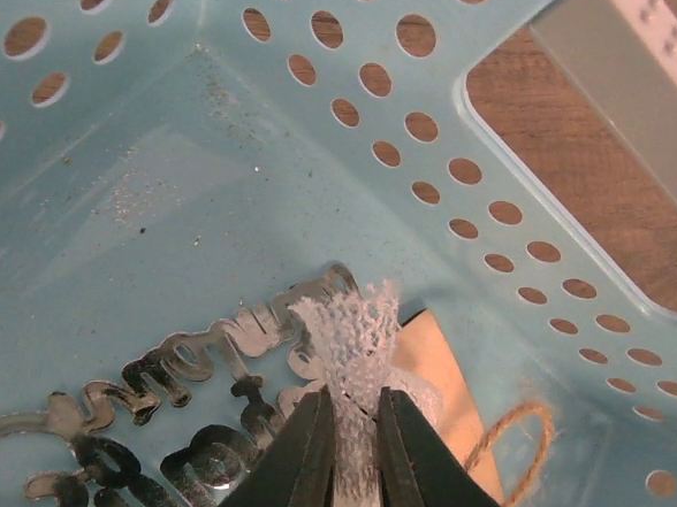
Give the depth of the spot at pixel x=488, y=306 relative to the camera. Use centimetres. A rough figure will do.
14cm
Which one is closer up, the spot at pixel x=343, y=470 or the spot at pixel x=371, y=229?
the spot at pixel x=343, y=470
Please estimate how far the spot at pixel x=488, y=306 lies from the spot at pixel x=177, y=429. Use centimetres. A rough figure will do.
10cm
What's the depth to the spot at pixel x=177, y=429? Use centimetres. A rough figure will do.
11cm
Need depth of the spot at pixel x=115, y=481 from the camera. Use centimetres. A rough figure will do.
10cm
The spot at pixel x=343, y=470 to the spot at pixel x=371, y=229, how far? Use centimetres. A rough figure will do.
7cm
